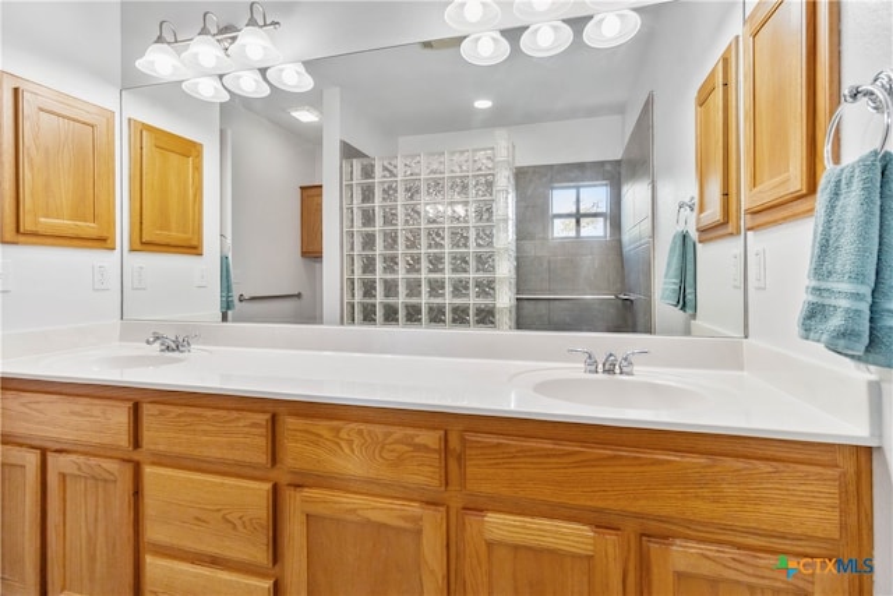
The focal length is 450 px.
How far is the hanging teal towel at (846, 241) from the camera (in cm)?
70.8
